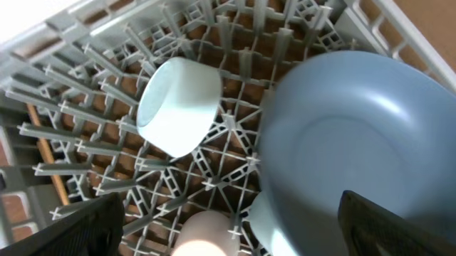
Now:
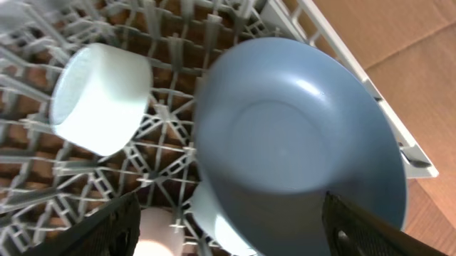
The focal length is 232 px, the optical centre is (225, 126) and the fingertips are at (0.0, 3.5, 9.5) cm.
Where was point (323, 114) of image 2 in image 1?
[406, 135]
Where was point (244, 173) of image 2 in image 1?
[307, 189]
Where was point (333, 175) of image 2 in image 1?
[414, 206]
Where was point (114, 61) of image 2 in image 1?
[191, 73]
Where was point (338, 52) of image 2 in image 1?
[429, 63]
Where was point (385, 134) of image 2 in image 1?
out of view
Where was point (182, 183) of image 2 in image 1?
[242, 190]
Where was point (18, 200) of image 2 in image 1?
[107, 186]
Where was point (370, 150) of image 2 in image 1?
out of view
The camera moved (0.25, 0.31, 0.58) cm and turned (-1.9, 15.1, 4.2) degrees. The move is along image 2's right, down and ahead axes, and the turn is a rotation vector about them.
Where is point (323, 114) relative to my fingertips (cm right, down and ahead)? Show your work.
Match in image 1: (406, 135)
Lens distortion: small
Corrected for the turn = (406, 135) rotated by (1.9, -15.1, -4.2) degrees = (323, 117)
Parallax in y = 117 - 114 = 3 px, too small to triangulate
Depth ~ 24.8 cm
Right of the camera = (x - centre x) * depth / focal length = (323 - 225) * 24.8 / 232 = 10.5 cm
Down from the camera = (y - centre y) * depth / focal length = (114 - 126) * 24.8 / 232 = -1.3 cm
From the fingertips = (right, down, depth) - fingertips = (10.5, -1.3, 24.8) - (0.0, 3.5, 9.5) = (10.5, -4.8, 15.3) cm
Between the fingers? no
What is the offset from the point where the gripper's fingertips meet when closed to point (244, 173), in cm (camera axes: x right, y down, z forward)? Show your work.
Match in image 1: (307, 189)
Lens distortion: small
Corrected for the turn = (307, 189) rotated by (1.9, -15.1, -4.2) degrees = (246, 174)
Parallax in x = 246 - 244 = 2 px, too small to triangulate
Depth ~ 22.1 cm
Right of the camera = (x - centre x) * depth / focal length = (244 - 225) * 22.1 / 232 = 1.8 cm
Down from the camera = (y - centre y) * depth / focal length = (173 - 126) * 22.1 / 232 = 4.5 cm
From the fingertips = (right, down, depth) - fingertips = (1.8, 4.5, 22.1) - (0.0, 3.5, 9.5) = (1.8, 1.0, 12.6) cm
Between the fingers? no
